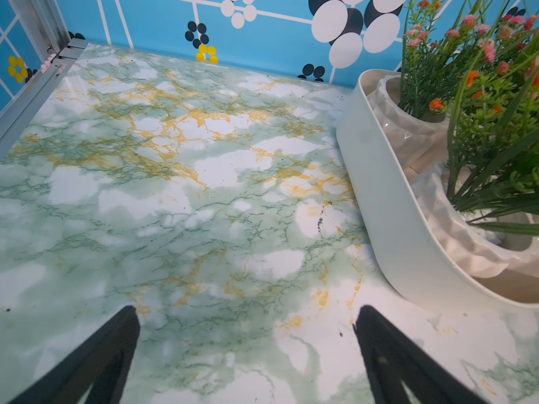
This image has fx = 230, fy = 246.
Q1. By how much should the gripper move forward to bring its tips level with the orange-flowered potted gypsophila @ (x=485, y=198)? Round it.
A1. 3 in.

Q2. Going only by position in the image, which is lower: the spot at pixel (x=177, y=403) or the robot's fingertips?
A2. The spot at pixel (x=177, y=403).

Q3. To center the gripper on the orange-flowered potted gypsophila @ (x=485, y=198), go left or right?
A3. Right.

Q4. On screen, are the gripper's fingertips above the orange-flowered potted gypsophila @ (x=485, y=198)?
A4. No.

